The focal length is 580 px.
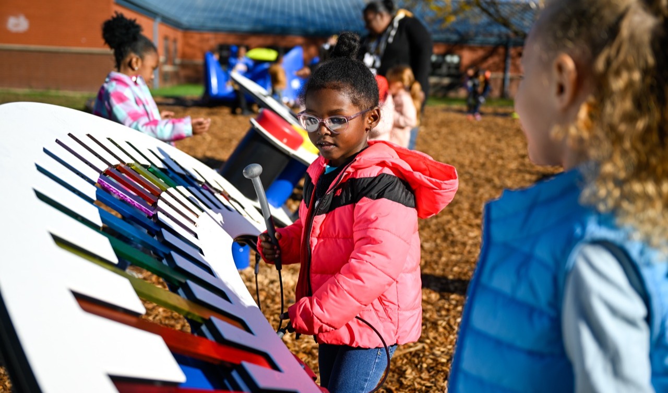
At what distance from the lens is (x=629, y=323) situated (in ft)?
2.97

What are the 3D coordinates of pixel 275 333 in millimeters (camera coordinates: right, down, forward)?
(-145, 337, 1442)

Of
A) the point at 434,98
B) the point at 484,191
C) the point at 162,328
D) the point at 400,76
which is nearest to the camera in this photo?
the point at 162,328

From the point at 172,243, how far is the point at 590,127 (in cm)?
108

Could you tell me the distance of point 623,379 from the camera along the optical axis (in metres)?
0.90

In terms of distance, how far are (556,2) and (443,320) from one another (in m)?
3.09

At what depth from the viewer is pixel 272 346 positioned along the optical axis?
52.6 inches

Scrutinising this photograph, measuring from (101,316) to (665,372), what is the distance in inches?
37.4

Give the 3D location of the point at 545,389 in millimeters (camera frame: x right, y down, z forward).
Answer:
(377, 343, 1041)

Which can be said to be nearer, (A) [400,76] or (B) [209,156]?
(A) [400,76]

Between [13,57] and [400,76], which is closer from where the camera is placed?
[400,76]

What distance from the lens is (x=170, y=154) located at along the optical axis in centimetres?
226

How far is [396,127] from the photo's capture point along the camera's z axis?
557cm

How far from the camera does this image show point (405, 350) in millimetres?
3498

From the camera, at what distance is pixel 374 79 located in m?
2.20

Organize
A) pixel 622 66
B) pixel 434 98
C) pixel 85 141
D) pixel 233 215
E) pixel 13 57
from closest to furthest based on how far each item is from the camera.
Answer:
1. pixel 622 66
2. pixel 85 141
3. pixel 233 215
4. pixel 13 57
5. pixel 434 98

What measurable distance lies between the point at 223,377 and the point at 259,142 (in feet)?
12.4

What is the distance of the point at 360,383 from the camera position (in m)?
1.94

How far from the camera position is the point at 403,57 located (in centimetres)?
564

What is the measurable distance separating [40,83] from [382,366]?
23.6 metres

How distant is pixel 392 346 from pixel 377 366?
10cm

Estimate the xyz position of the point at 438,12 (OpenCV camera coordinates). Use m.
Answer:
(3.78, -6.65, 21.11)

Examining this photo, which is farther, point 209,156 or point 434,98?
point 434,98
